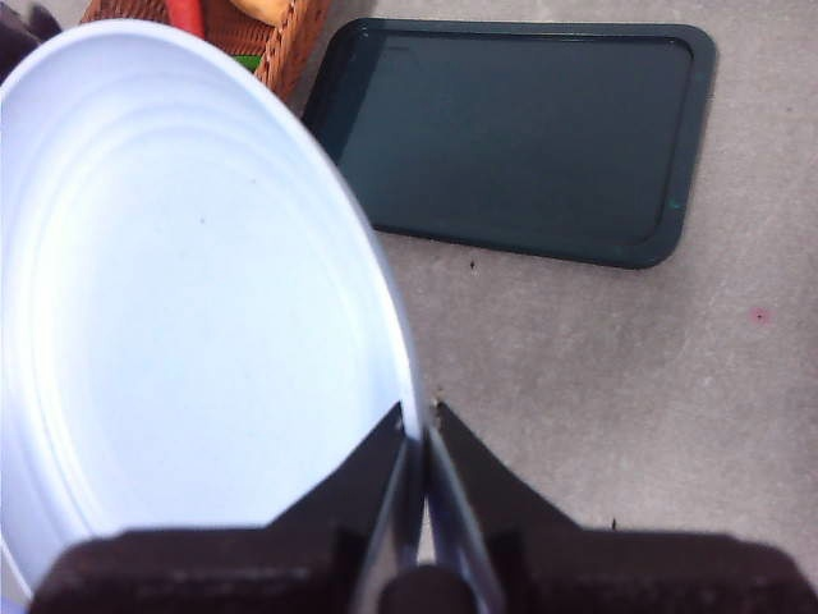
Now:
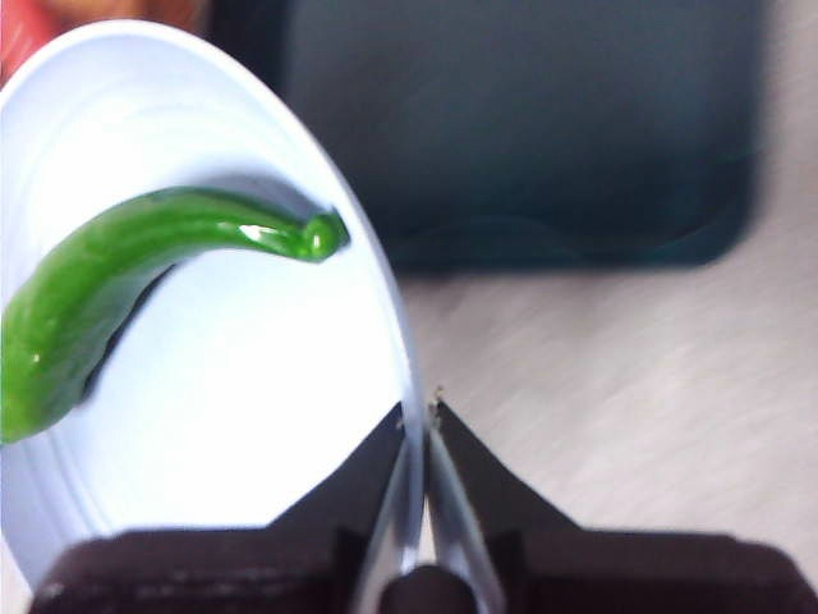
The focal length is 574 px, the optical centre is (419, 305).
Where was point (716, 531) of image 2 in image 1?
[616, 428]
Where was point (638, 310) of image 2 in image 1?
[594, 287]
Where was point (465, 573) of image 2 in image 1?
on the gripper
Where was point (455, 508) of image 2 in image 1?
on the gripper
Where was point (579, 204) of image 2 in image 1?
[572, 217]
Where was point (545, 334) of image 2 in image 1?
[531, 293]
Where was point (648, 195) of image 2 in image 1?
[614, 220]
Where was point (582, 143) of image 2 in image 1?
[580, 183]
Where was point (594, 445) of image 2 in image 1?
[549, 367]
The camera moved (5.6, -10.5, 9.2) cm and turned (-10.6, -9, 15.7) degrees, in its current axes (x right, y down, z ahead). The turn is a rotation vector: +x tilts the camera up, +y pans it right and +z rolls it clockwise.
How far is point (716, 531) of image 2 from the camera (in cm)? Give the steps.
Match in image 1: (616, 428)
Lens distortion: small
With the camera's turn undone = (616, 428) rotated by (10.6, 9, -15.7) degrees = (732, 252)
Disparity in y = 252 - 531 = -279 px
Pixels from centre = 252 - 305 = -53 px
Depth = (focal length * move down - pixels from centre * move ahead) / disparity = (574 * (-10.5) - (-53) * 9.2) / (-279) = (-6027 - (-487.6)) / (-279) = -5539.4 / (-279) = 19.9 cm
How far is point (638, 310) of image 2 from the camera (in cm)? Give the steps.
Match in image 1: (594, 287)
Lens distortion: small
With the camera's turn undone = (594, 287) rotated by (10.6, 9, -15.7) degrees = (677, 110)
Disparity in y = 110 - 310 = -200 px
Pixels from centre = 110 - 305 = -195 px
Depth = (focal length * move down - pixels from centre * move ahead) / disparity = (574 * (-10.5) - (-195) * 9.2) / (-200) = (-6027 - (-1794)) / (-200) = -4233 / (-200) = 21.2 cm
